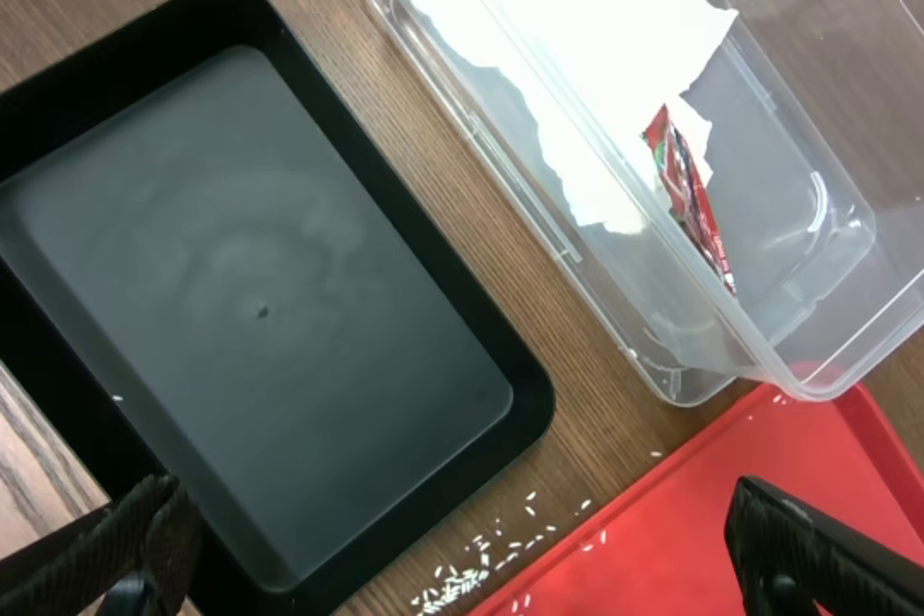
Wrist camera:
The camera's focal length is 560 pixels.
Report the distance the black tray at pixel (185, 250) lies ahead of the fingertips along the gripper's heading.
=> The black tray at pixel (185, 250) is 19.8 centimeters ahead.
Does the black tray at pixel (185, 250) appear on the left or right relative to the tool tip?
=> The black tray at pixel (185, 250)? left.
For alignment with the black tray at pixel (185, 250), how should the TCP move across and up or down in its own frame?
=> Aligning the claw with the black tray at pixel (185, 250) in the gripper's frame takes 14.2 centimeters left and 2.6 centimeters down.
